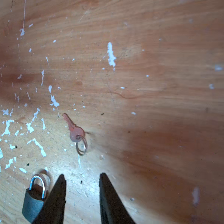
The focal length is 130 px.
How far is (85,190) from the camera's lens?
137 millimetres

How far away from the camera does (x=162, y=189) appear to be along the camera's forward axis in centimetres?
12.2

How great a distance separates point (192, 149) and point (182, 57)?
0.244ft

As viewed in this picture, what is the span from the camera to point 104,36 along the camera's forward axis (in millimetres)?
149

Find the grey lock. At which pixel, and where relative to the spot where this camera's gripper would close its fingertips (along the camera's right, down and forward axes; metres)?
(33,203), offset (-0.072, 0.057, 0.045)

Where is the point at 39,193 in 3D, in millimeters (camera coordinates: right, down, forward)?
(-93, 98, 146)

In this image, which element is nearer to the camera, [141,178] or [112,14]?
[141,178]

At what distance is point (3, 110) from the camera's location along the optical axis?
182mm

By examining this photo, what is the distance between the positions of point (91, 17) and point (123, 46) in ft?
0.200

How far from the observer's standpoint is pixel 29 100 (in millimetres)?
169

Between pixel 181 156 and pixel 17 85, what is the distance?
0.763ft

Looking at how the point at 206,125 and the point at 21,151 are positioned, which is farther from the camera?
the point at 21,151

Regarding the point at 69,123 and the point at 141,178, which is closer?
the point at 141,178

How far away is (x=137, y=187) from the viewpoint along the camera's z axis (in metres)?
0.126

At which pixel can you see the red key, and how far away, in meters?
(74, 130), 0.142 meters

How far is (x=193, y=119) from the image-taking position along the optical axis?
12.3cm

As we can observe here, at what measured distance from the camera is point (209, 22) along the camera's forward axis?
4.98 inches

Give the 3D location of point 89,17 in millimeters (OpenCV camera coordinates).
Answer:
(-29, -114, 156)
